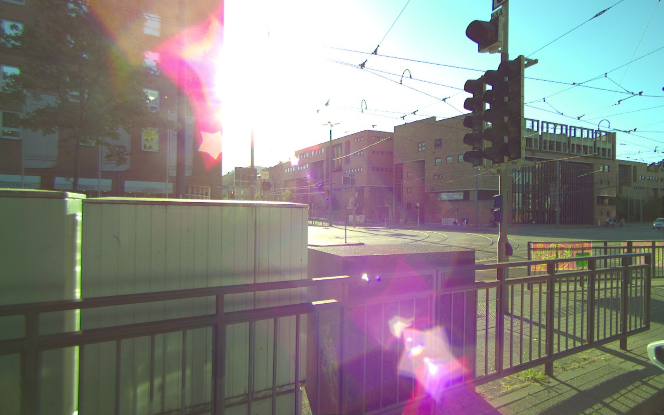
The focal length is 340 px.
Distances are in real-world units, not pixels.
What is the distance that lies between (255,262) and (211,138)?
19.6 meters

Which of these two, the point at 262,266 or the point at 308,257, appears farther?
the point at 308,257

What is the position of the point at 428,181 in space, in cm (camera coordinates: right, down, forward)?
(1934, -571, 7003)

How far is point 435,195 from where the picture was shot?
208 feet

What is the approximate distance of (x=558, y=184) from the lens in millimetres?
65667

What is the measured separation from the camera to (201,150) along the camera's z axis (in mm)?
26933

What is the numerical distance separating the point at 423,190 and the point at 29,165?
65.9 meters

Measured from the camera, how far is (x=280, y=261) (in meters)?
10.9

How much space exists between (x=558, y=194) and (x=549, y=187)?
2.04 meters

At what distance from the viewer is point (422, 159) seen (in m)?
73.6

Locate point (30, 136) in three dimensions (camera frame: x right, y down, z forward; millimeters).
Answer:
(-16404, -3817, 18355)

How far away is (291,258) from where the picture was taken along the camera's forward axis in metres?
11.6

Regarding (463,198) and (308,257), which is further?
(463,198)

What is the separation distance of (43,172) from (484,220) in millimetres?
61378

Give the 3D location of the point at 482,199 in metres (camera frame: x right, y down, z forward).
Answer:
(26.97, -1.93, 61.97)

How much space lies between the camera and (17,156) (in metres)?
21.6

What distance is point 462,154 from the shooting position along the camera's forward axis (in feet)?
17.6

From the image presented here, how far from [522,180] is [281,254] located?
65245mm

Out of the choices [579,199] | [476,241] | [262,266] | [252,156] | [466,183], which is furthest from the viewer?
[579,199]

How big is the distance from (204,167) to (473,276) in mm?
23601

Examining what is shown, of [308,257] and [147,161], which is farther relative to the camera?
[147,161]

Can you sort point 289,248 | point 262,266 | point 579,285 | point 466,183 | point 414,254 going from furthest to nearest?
point 466,183, point 289,248, point 414,254, point 262,266, point 579,285

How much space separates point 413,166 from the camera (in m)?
73.5
